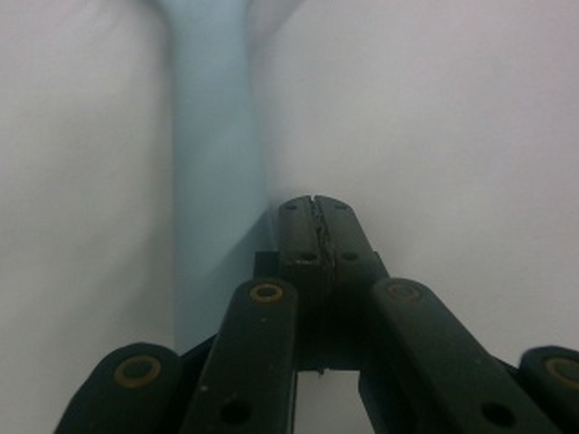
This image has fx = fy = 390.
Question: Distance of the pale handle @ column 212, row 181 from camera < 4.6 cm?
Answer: No

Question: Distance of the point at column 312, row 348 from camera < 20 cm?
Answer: Yes

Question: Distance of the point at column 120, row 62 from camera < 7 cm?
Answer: No

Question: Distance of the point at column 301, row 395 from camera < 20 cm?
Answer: Yes

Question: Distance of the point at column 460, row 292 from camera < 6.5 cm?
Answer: No

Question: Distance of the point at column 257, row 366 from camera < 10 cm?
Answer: Yes

